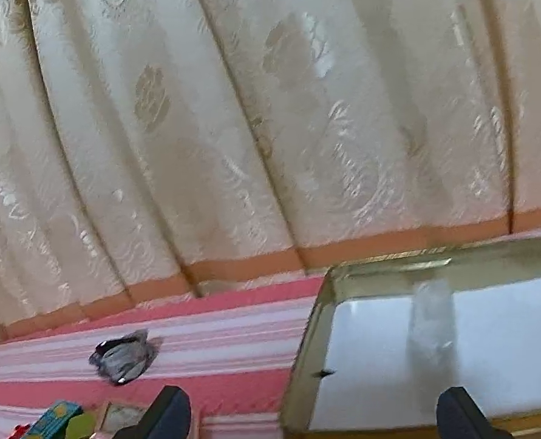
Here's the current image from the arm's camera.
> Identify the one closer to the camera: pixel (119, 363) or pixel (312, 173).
pixel (119, 363)
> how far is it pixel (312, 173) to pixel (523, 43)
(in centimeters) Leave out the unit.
29.8
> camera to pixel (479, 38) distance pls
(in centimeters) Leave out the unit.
34.4
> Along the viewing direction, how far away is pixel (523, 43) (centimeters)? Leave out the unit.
31.9
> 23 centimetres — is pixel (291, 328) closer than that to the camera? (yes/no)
no
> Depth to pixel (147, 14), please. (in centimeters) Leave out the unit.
37.9
